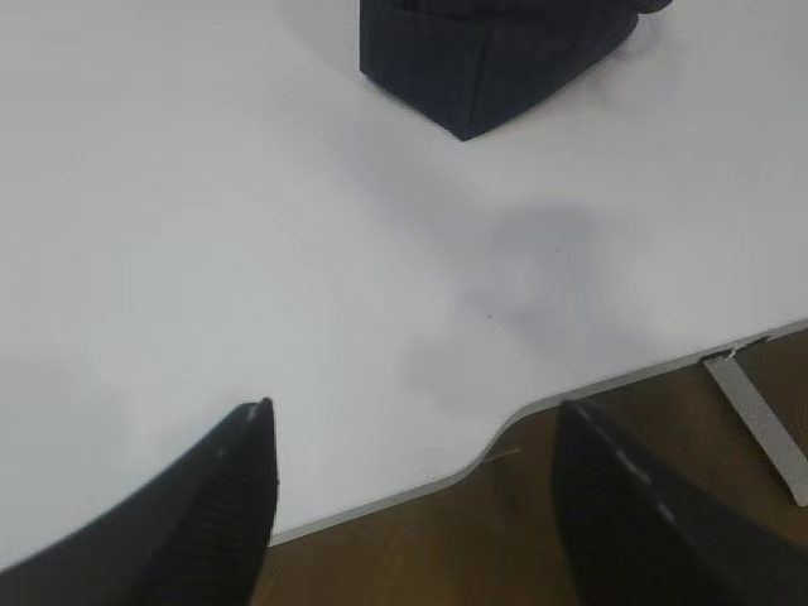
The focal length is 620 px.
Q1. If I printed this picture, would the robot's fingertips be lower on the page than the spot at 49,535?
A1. no

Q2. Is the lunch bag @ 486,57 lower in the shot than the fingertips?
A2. no

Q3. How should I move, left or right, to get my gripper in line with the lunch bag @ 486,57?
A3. right

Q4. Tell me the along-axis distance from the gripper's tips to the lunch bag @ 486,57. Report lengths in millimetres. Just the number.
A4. 362

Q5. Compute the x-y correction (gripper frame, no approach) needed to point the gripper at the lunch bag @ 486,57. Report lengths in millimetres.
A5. 53 right, 63 up

